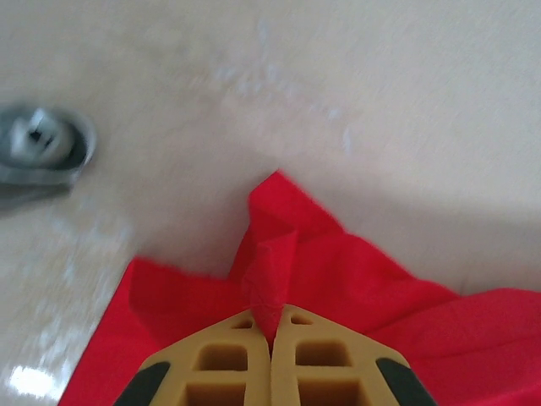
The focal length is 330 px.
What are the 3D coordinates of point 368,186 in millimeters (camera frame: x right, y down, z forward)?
(52, -7, 170)

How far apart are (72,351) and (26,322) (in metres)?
0.021

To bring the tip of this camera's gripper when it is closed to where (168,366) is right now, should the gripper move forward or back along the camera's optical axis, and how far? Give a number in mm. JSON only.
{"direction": "back", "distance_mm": 31}

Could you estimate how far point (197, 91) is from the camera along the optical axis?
0.463 ft

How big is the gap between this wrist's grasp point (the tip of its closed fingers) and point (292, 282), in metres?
0.056

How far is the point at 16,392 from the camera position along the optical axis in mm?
127

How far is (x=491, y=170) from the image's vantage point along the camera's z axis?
0.195 metres

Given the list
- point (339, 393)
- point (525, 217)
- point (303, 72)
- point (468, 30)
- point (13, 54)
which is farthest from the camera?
point (525, 217)

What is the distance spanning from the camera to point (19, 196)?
0.361ft

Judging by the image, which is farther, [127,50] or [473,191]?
[473,191]

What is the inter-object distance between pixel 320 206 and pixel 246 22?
3.56 inches

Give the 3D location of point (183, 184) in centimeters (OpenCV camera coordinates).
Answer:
(-3.6, -0.7, 14.1)

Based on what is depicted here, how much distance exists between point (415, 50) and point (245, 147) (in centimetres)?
10.8

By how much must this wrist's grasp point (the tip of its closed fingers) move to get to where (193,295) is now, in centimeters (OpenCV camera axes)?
(-3.2, 0.6, 4.6)

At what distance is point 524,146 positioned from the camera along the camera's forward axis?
0.202 meters

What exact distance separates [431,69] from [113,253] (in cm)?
18.3

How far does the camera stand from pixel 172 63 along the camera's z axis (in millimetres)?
137

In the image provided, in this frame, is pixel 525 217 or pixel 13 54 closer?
pixel 13 54

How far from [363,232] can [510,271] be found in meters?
0.112

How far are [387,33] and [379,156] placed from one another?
63 mm

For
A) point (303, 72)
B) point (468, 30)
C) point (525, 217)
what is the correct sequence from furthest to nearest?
point (525, 217) > point (468, 30) > point (303, 72)

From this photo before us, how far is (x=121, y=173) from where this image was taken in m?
0.134

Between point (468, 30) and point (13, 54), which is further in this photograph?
point (468, 30)

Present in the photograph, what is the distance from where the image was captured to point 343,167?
0.164m

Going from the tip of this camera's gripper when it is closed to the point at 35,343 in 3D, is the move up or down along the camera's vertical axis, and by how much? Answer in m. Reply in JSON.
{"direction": "down", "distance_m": 0.022}

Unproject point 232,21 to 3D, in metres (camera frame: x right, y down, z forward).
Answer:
(-0.015, -0.079, 0.144)

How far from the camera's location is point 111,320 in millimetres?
135
